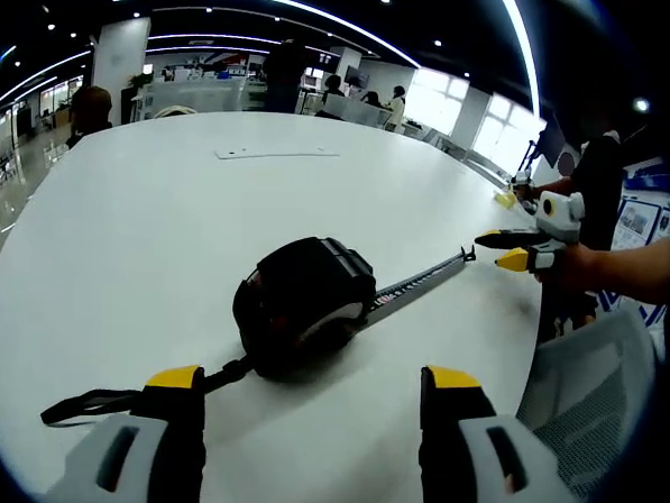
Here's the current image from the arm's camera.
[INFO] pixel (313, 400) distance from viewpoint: 0.133 m.
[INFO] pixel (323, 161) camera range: 0.501 m.
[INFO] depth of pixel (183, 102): 0.780 m.
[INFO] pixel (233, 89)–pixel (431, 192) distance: 1.040 m.
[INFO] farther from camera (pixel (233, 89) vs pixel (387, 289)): Pixel (233, 89).
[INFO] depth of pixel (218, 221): 0.243 m.
